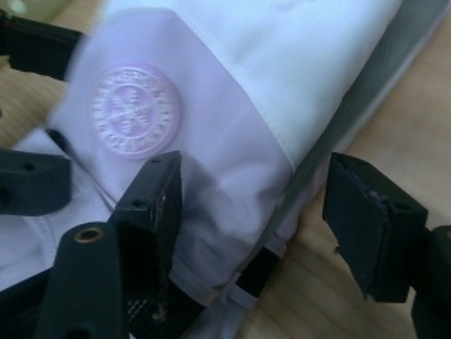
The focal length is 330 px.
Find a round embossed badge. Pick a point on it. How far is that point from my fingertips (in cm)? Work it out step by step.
Where the fingertips would meet: at (247, 183), depth ≈ 11.2 cm
Round embossed badge: at (135, 100), depth ≈ 10.0 cm
Ahead = object depth - fingertip depth = 10.0 - 11.2 = -1.2 cm
Right of the fingertips ≈ -3.5 cm
Down from the fingertips ≈ -2.6 cm
Distance = √(ahead² + right² + down²) = √((-1.2)² + (-3.5)² + (-2.6)²) = 4.5 cm
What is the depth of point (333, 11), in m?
0.102
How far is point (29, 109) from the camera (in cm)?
21.1
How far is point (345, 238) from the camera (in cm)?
8.6
